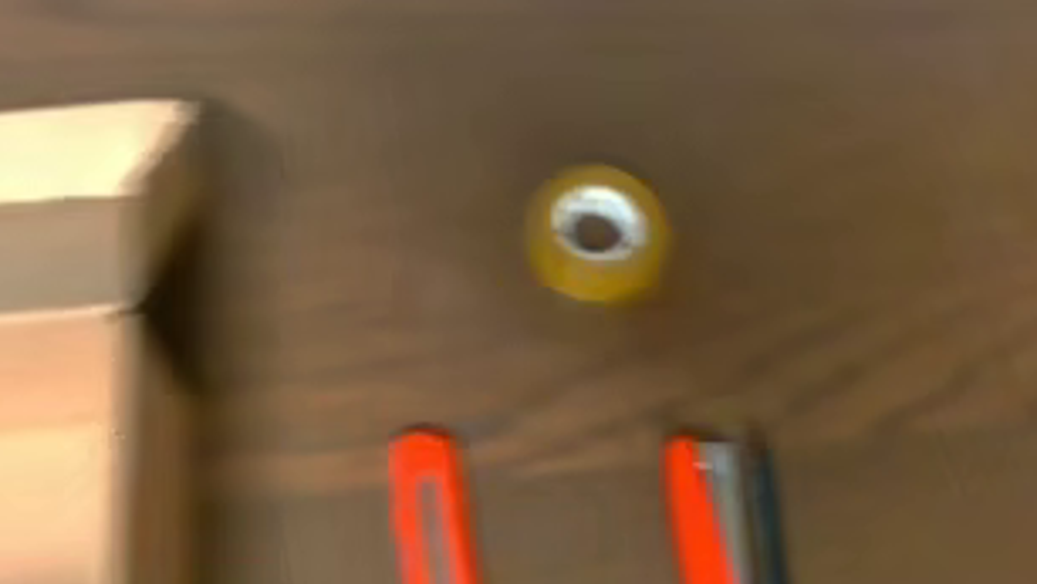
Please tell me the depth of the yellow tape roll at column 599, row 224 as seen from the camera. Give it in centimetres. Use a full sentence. The distance from the camera to the yellow tape roll at column 599, row 224 is 46.5 cm.
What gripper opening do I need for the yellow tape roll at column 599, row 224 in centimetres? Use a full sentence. Edge to edge, the yellow tape roll at column 599, row 224 spans 5.8 cm.
